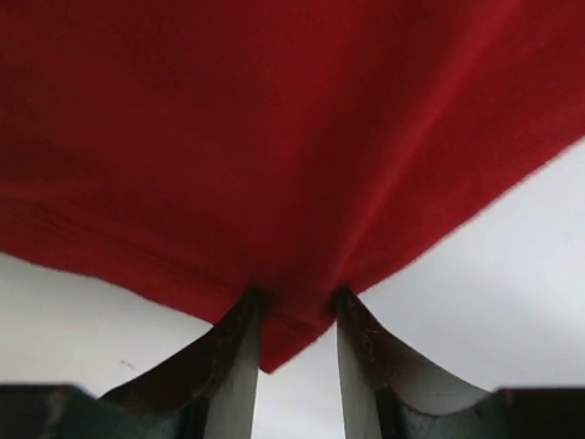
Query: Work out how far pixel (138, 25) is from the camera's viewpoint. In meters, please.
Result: 0.095 meters.
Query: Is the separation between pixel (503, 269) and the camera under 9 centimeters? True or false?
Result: false
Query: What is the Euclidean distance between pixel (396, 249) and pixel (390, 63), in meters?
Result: Somewhere around 0.054 meters.
